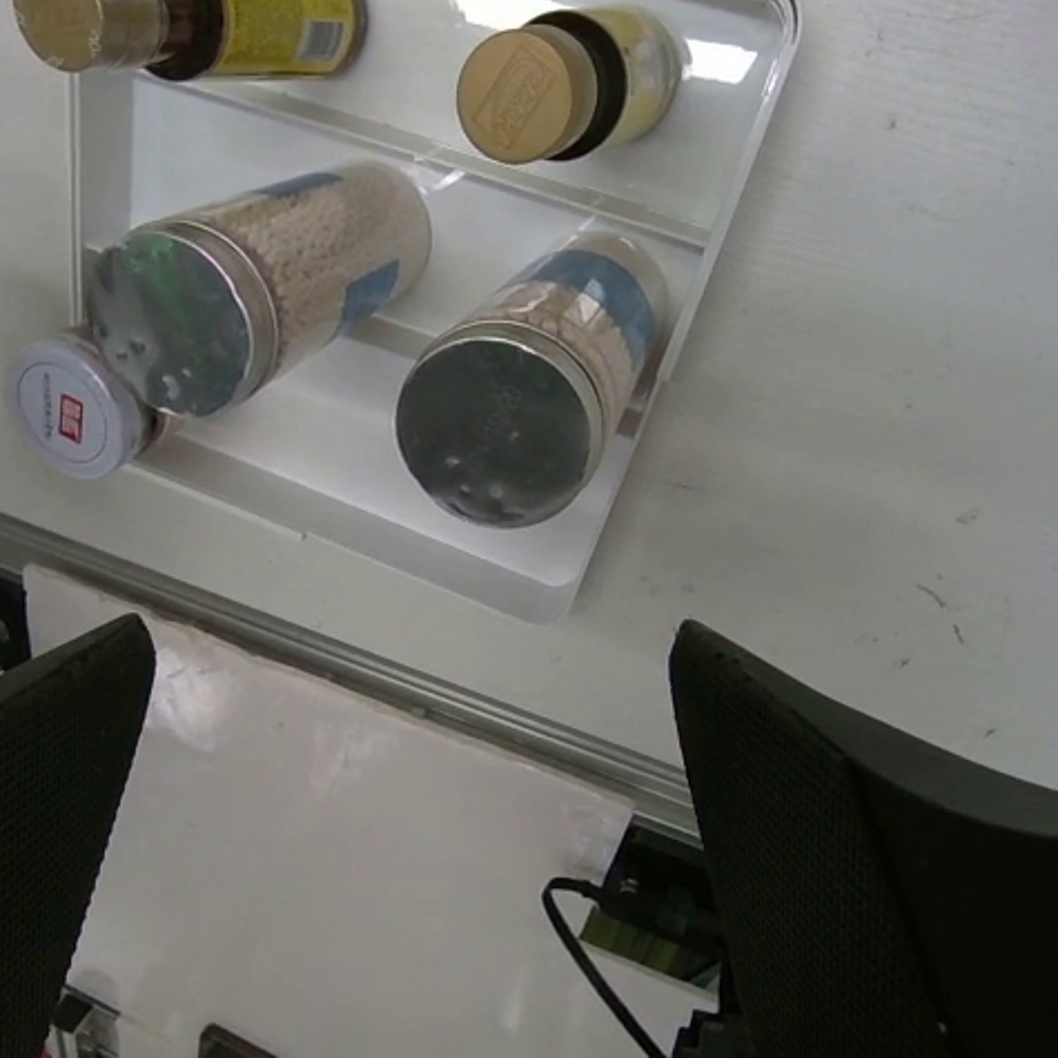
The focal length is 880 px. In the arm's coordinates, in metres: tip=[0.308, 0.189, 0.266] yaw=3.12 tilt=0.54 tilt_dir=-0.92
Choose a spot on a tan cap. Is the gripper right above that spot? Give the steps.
Tan cap: at (526, 94)
Where the gripper would land: (556, 438)
Offset right in the image ≈ -0.011 m
Offset up in the image ≈ 0.083 m
Image right, in the arm's axes = (cos(yaw), sin(yaw)) = (cos(3.12), sin(3.12)) = (-1.000, 0.022)
Image up, in the arm's axes = (-sin(yaw), cos(yaw)) = (-0.022, -1.000)
Move = offset right × image right + offset up × image up = -0.011 × (-1.000, 0.022) + 0.083 × (-0.022, -1.000) = (0.009, -0.083) m
Target = tip + move = (0.308, 0.189) + (0.009, -0.083) = (0.317, 0.106) m
Distance to move = √(0.009² + (-0.083)²) = 0.083 m
Lined up (within 0.02 m)? 0.083 ≥ 0.02, so no
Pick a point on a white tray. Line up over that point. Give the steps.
White tray: at (304, 457)
Where the gripper would land: (556, 438)
Offset right in the image ≈ -0.165 m
Offset up in the image ≈ -0.086 m
Image right, in the arm's axes = (cos(yaw), sin(yaw)) = (cos(3.12), sin(3.12)) = (-1.000, 0.022)
Image up, in the arm's axes = (-sin(yaw), cos(yaw)) = (-0.022, -1.000)
Move = offset right × image right + offset up × image up = -0.165 × (-1.000, 0.022) + (-0.086) × (-0.022, -1.000) = (0.167, 0.082) m
Target = tip + move = (0.308, 0.189) + (0.167, 0.082) = (0.475, 0.271) m
Distance to move = √(0.167² + 0.082²) = 0.186 m
Lined up before moving (within 0.02 m)? 0.186 ≥ 0.02, so no
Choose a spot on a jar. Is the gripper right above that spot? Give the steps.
Jar: at (219, 295)
Where the gripper would land: (556, 438)
Offset right in the image ≈ -0.098 m
Offset up in the image ≈ 0.031 m
Image right, in the arm's axes = (cos(yaw), sin(yaw)) = (cos(3.12), sin(3.12)) = (-1.000, 0.022)
Image up, in the arm's axes = (-sin(yaw), cos(yaw)) = (-0.022, -1.000)
Move = offset right × image right + offset up × image up = -0.098 × (-1.000, 0.022) + 0.031 × (-0.022, -1.000) = (0.097, -0.033) m
Target = tip + move = (0.308, 0.189) + (0.097, -0.033) = (0.405, 0.156) m
Distance to move = √(0.097² + (-0.033)²) = 0.102 m
Lined up (within 0.02 m)? 0.102 ≥ 0.02, so no
